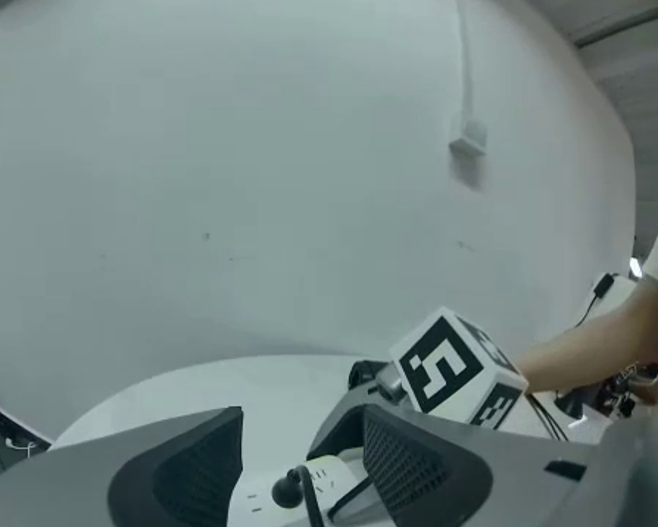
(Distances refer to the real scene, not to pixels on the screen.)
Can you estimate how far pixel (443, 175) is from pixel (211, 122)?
511 mm

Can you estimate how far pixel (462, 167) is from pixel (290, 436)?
659 mm

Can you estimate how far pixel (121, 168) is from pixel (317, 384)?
596 mm

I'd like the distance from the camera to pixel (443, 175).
491 mm

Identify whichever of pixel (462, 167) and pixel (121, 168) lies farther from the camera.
pixel (462, 167)

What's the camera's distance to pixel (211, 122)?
378 mm

